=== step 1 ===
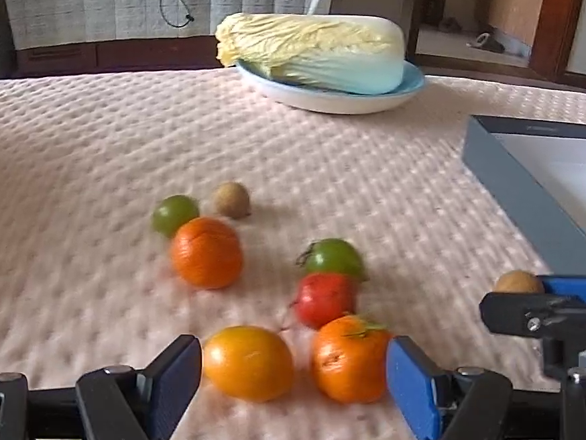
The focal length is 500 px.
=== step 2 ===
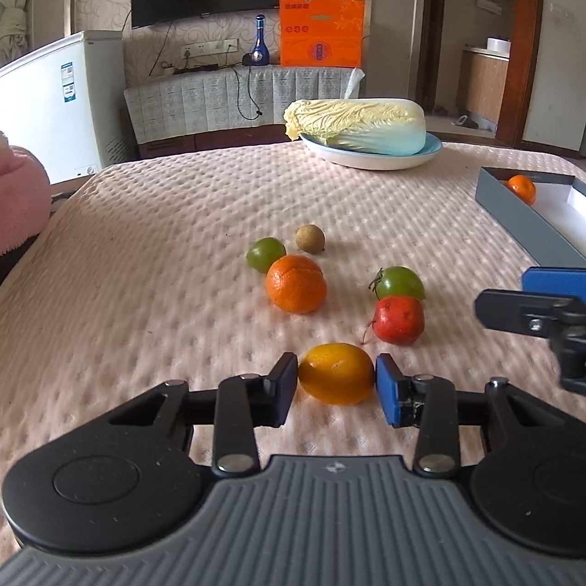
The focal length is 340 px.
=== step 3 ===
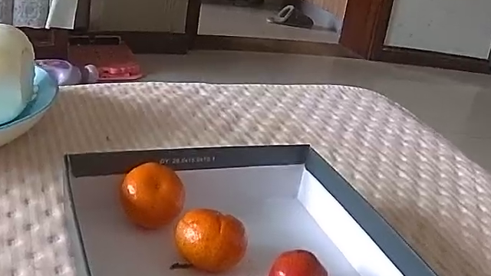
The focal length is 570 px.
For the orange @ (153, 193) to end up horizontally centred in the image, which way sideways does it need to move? right
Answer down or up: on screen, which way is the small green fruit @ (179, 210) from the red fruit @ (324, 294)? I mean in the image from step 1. up
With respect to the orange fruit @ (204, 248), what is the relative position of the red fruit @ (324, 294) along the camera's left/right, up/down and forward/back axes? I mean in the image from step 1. right by 5.9 cm / down by 2.1 cm / back by 1.7 cm
